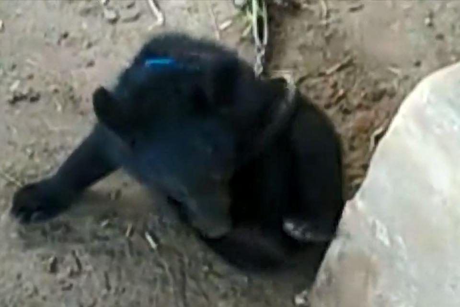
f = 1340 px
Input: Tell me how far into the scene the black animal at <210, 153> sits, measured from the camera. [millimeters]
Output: Approx. 1314 mm
